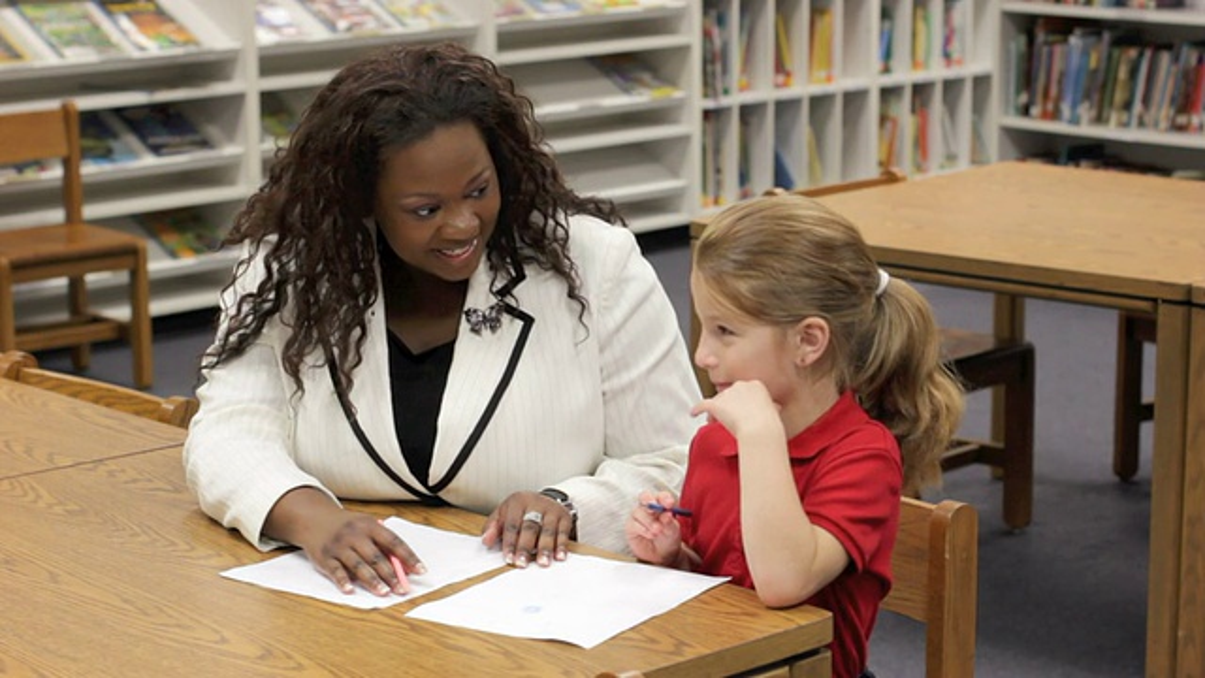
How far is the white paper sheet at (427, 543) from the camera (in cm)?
194.1
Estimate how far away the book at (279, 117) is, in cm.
617.2
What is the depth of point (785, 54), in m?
7.422
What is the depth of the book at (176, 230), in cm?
596.9
